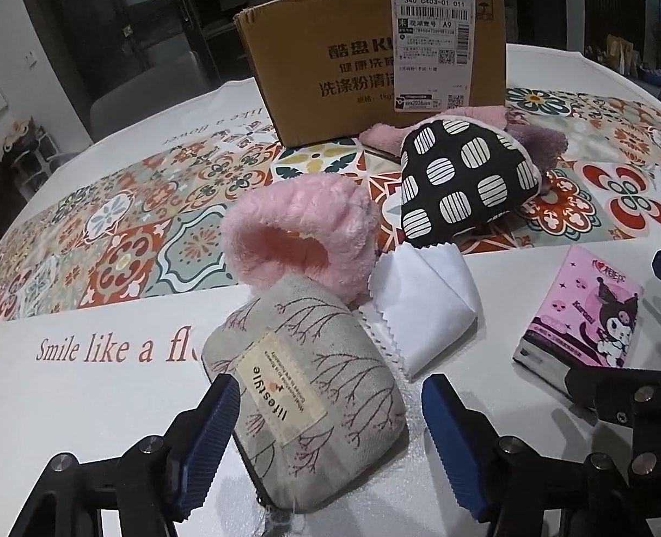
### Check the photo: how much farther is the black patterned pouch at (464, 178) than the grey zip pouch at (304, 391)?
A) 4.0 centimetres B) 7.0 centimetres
A

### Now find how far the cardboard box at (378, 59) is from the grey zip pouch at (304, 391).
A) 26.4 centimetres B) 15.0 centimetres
A

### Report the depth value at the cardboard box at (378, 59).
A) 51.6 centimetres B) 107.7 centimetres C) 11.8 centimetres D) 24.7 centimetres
D

